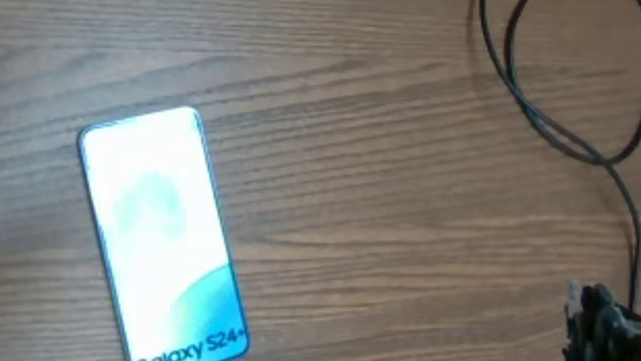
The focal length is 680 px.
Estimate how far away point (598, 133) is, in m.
0.568
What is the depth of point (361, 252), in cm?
46.8
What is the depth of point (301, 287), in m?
0.448
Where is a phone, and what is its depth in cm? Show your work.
Position in the image: (144, 152)
Edges: (104, 260), (223, 233)
Size in pixels = sqrt((223 - 104)^2 + (260 - 233)^2) = 122 px
True size ≈ 7.4 cm
Depth = focal length * true size / size in pixels = 680 * 7.4 / 122 = 41.2 cm
